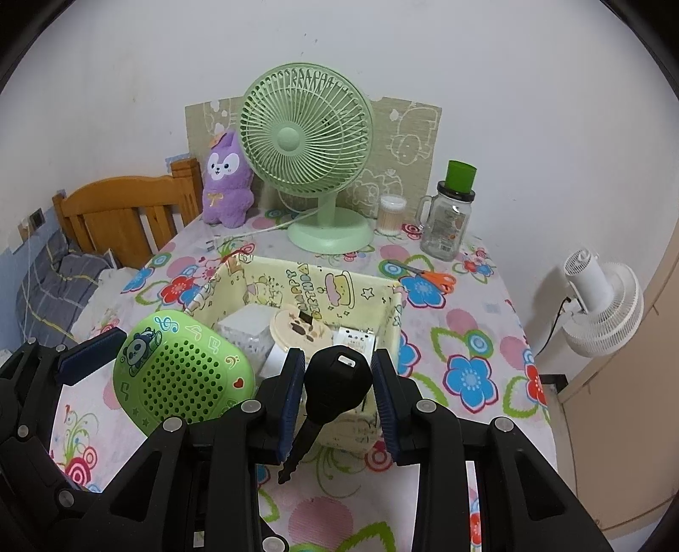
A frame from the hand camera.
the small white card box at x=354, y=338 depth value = 297 mm
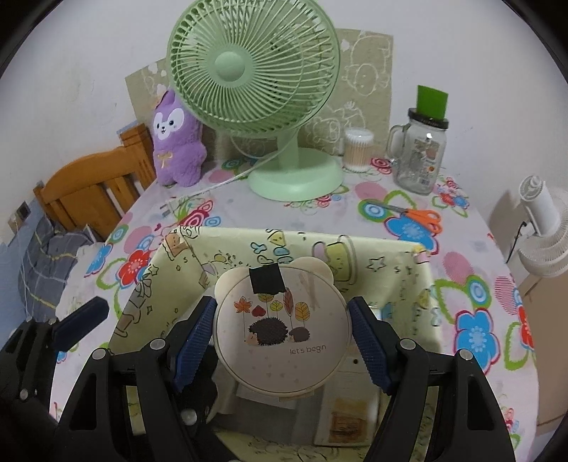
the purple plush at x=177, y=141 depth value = 357 mm
